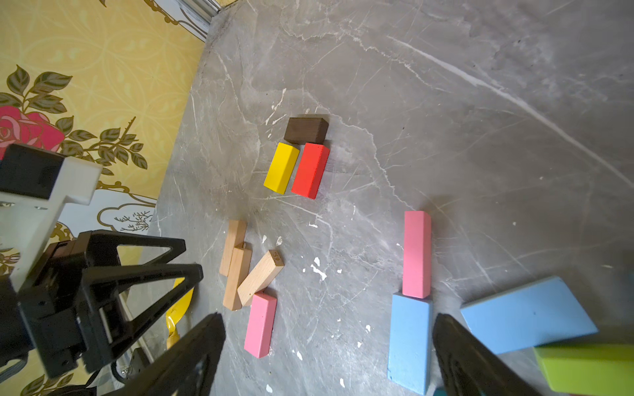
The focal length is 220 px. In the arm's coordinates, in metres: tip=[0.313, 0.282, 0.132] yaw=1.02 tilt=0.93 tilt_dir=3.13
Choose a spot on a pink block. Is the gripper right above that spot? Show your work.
Pink block: pixel (417, 246)
Where the gripper would land: (401, 300)
Offset right in the picture ≈ 0.019 m
Offset up in the picture ≈ 0.038 m
Picture right, in the arm's axes = (cos(yaw), sin(yaw)) = (cos(1.02), sin(1.02)) = (0.523, 0.852)
Picture up, in the arm's axes = (-sin(yaw), cos(yaw)) = (-0.852, 0.523)
Move = offset right × picture right + offset up × picture up = 0.019 × (0.523, 0.852) + 0.038 × (-0.852, 0.523) = (-0.022, 0.036) m
Target = tip + move = (0.313, 0.282) + (-0.022, 0.036) = (0.291, 0.318) m
Distance to move = √((-0.022)² + 0.036²) = 0.042 m
Lined up (within 0.02 m)? 0.042 ≥ 0.02, so no
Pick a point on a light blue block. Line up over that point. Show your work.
Light blue block: pixel (533, 315)
Where the gripper would land: (401, 300)
Offset right in the picture ≈ 0.080 m
Offset up in the picture ≈ -0.004 m
Picture right, in the arm's axes = (cos(yaw), sin(yaw)) = (cos(1.02), sin(1.02)) = (0.523, 0.852)
Picture up, in the arm's axes = (-sin(yaw), cos(yaw)) = (-0.852, 0.523)
Move = offset right × picture right + offset up × picture up = 0.080 × (0.523, 0.852) + (-0.004) × (-0.852, 0.523) = (0.045, 0.066) m
Target = tip + move = (0.313, 0.282) + (0.045, 0.066) = (0.358, 0.348) m
Distance to move = √(0.045² + 0.066²) = 0.080 m
Lined up before moving (within 0.02 m)? 0.080 ≥ 0.02, so no
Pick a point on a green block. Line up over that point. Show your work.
Green block: pixel (582, 369)
Where the gripper would land: (401, 300)
Offset right in the picture ≈ 0.093 m
Offset up in the picture ≈ -0.024 m
Picture right, in the arm's axes = (cos(yaw), sin(yaw)) = (cos(1.02), sin(1.02)) = (0.523, 0.852)
Picture up, in the arm's axes = (-sin(yaw), cos(yaw)) = (-0.852, 0.523)
Move = offset right × picture right + offset up × picture up = 0.093 × (0.523, 0.852) + (-0.024) × (-0.852, 0.523) = (0.069, 0.067) m
Target = tip + move = (0.313, 0.282) + (0.069, 0.067) = (0.382, 0.349) m
Distance to move = √(0.069² + 0.067²) = 0.096 m
Lined up before moving (within 0.02 m)? 0.096 ≥ 0.02, so no
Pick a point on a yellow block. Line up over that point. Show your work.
Yellow block: pixel (282, 164)
Where the gripper would land: (401, 300)
Offset right in the picture ≈ -0.138 m
Offset up in the picture ≈ 0.146 m
Picture right, in the arm's axes = (cos(yaw), sin(yaw)) = (cos(1.02), sin(1.02)) = (0.523, 0.852)
Picture up, in the arm's axes = (-sin(yaw), cos(yaw)) = (-0.852, 0.523)
Move = offset right × picture right + offset up × picture up = -0.138 × (0.523, 0.852) + 0.146 × (-0.852, 0.523) = (-0.197, -0.041) m
Target = tip + move = (0.313, 0.282) + (-0.197, -0.041) = (0.116, 0.241) m
Distance to move = √((-0.197)² + (-0.041)²) = 0.201 m
Lined up before moving (within 0.02 m)? 0.201 ≥ 0.02, so no
